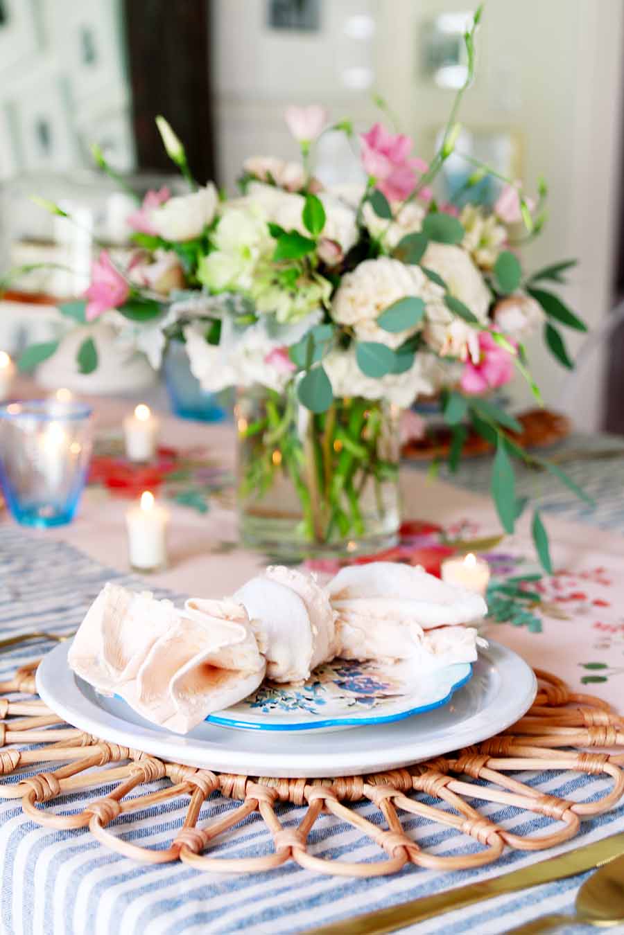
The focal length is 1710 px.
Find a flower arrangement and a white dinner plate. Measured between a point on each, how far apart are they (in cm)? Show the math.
Flower arrangement: pixel (340, 309), depth: about 130.8 cm
White dinner plate: pixel (306, 751), depth: about 98.7 cm
Difference in the image plane: about 28.6 cm
Depth difference = 130.8 - 98.7 = 32.1 cm
Distance = sqrt(difference in the image plane^2 + depth difference^2) = sqrt(28.6^2 + 32.1^2) = 43.0 cm
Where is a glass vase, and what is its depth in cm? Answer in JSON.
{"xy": [317, 475], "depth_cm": 141.5}
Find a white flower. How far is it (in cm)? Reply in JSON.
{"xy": [379, 296], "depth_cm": 129.7}
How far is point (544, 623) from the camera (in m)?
1.262
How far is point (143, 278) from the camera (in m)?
1.385
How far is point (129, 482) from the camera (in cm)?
169.3
